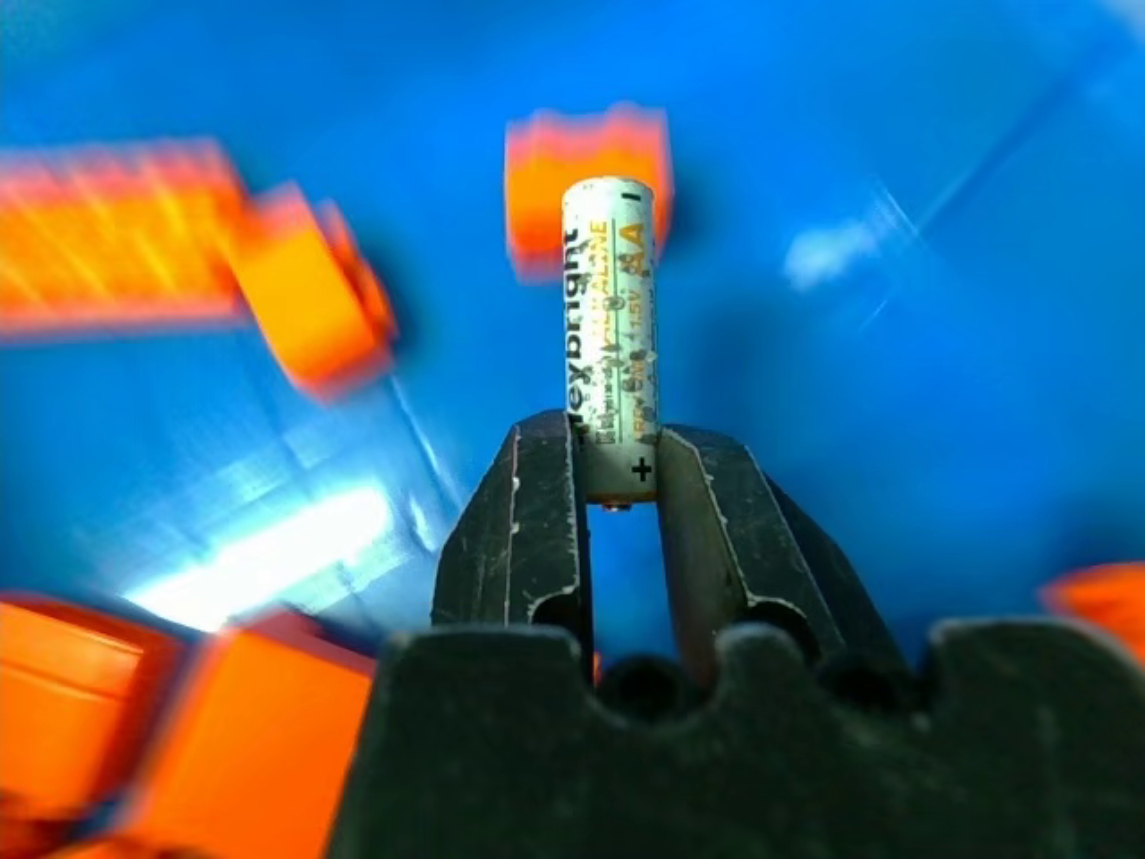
* **the battery at [609, 323] actual length (inches):** 2
* **depth at the battery at [609, 323] (inches):** 4
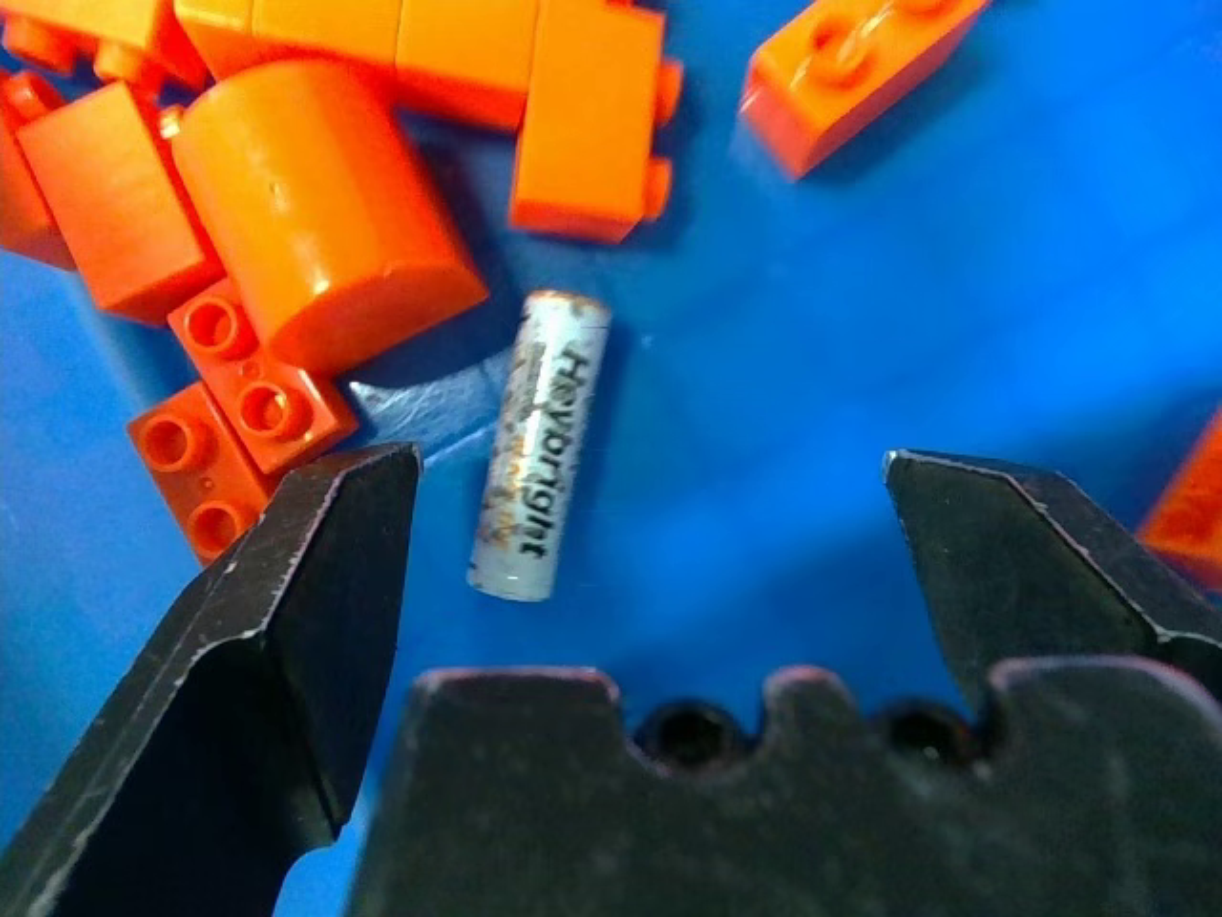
* **depth at the blue bin at [917, 287] (inches):** 5
